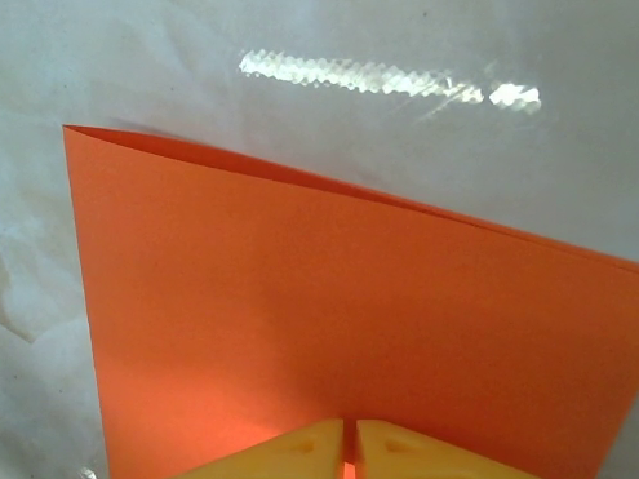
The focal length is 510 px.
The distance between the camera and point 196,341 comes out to 101 millimetres.
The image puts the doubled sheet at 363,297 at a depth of 81 millimetres.
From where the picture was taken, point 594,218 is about 62 millimetres away.
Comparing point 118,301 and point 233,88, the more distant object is point 118,301.
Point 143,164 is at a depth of 92 millimetres.
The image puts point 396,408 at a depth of 85 millimetres.
